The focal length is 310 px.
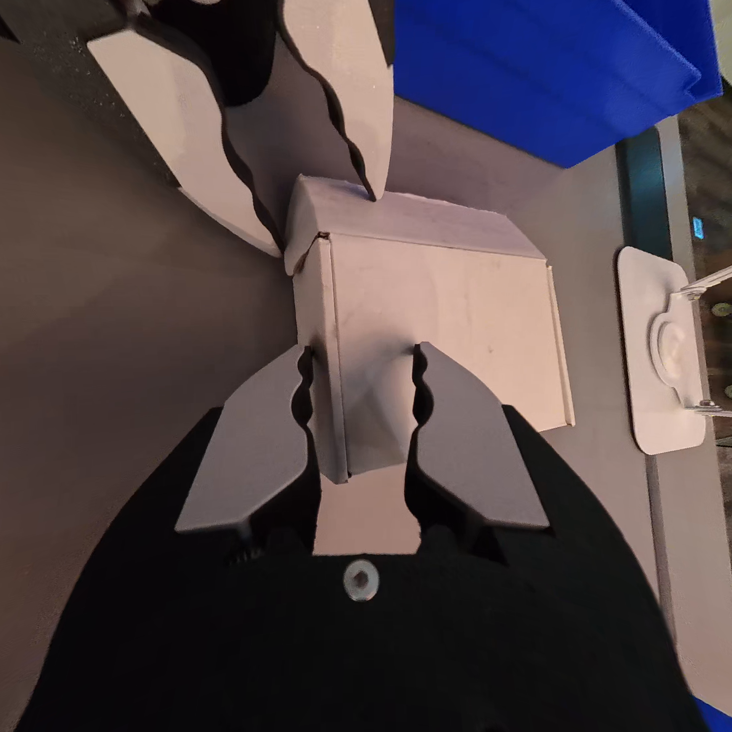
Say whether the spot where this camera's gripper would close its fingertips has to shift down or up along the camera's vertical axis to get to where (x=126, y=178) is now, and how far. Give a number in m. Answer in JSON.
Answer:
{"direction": "up", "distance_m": 0.083}

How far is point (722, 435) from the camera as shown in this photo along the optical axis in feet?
6.82

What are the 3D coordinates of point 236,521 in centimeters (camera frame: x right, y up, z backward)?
(-2.6, -3.2, -6.3)

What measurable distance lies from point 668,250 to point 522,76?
0.34 metres

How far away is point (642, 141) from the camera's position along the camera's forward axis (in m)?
0.39

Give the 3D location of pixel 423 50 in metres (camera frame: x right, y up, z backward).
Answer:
(0.036, 0.196, -0.190)

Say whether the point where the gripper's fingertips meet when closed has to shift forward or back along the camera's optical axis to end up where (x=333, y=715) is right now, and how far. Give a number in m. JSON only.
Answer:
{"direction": "back", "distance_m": 0.107}

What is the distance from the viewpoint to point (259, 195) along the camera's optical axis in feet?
0.57

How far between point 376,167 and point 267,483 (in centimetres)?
14.0

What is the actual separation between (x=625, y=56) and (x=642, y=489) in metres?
0.36

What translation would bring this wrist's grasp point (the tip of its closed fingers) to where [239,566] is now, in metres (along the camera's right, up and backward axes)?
(-0.020, -0.041, 0.093)

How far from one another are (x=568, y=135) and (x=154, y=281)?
1.098ft

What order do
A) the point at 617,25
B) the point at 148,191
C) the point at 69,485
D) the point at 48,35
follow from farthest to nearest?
the point at 617,25 > the point at 148,191 > the point at 69,485 > the point at 48,35

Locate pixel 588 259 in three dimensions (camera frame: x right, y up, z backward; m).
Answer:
(0.226, 0.108, -0.312)

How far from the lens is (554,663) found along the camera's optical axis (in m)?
0.04

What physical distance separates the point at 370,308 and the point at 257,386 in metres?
0.06

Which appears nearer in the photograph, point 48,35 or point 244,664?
point 244,664

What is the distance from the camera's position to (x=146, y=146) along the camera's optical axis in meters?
0.10

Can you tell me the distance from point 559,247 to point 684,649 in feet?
1.42

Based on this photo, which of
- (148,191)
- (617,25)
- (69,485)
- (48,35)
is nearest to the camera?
(48,35)

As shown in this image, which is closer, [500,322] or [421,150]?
[500,322]

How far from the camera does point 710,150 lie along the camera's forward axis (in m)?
2.63

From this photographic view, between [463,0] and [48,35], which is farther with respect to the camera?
[463,0]

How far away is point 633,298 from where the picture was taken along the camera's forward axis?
0.34 m

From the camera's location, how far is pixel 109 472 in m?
0.14

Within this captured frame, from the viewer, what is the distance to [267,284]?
17.2 cm

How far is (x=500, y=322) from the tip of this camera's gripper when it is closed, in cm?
8.2
